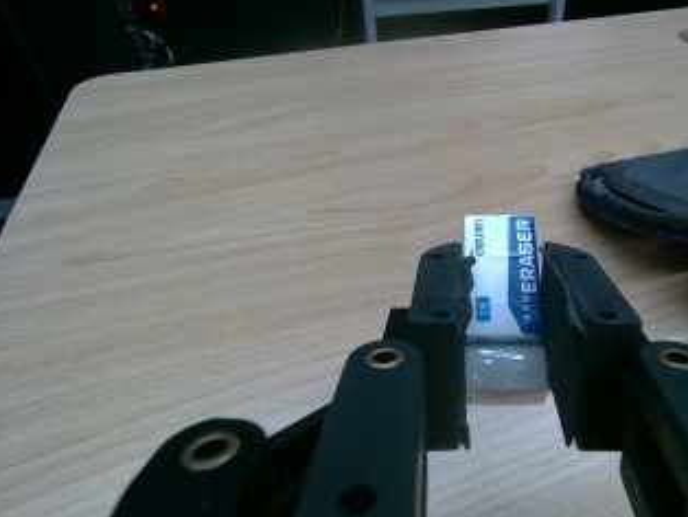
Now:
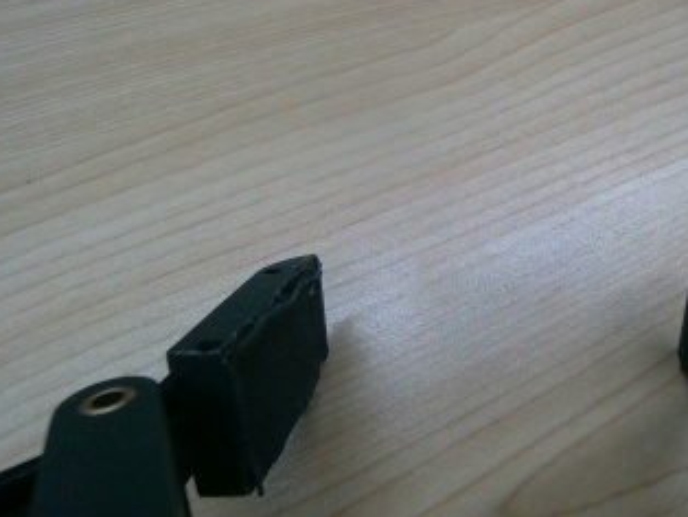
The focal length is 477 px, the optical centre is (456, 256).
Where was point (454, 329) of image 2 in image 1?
out of view
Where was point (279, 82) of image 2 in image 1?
[280, 362]
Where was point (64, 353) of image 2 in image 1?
out of view
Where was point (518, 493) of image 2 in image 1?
out of view
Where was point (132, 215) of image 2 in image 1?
hidden
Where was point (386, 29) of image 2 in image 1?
[369, 320]
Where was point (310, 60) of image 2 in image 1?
[307, 344]
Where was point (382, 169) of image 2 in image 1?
hidden
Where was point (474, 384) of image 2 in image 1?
out of view
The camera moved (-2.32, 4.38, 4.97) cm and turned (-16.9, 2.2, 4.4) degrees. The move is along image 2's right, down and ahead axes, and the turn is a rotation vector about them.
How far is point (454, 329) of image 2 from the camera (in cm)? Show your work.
Same point in image 1: out of view, so can't triangulate
Depth by eye ≈ 10.6 cm
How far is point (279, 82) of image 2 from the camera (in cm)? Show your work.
Same point in image 1: (280, 362)
Lens distortion: small
Corrected for the turn = (280, 362) rotated by (16.9, -2.2, -4.4) degrees = (267, 234)
Shift in y = 234 − 82 = 152 px
Pixels from centre = 234 − 256 = -22 px
Depth = (focal length × move down − pixels from centre × move ahead) / shift = (477 × 4.38 − (-22) × 4.97) / 152 = (2089.26 − (-109.34)) / 152 = 2198.6 / 152 = 14.5 cm
